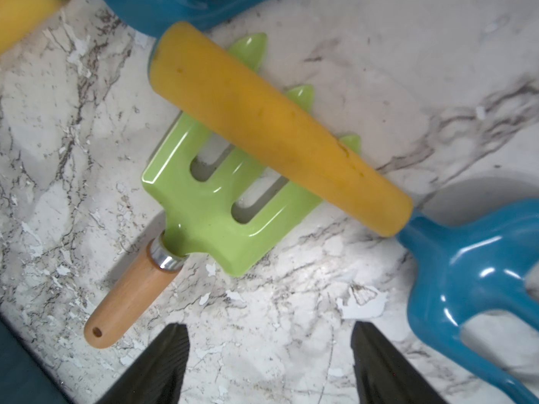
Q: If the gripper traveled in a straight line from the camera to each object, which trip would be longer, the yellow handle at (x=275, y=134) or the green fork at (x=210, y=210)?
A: The green fork
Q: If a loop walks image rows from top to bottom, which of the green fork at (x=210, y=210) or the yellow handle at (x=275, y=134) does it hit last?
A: The green fork
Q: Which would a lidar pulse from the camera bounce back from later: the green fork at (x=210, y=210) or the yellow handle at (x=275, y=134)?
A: The green fork
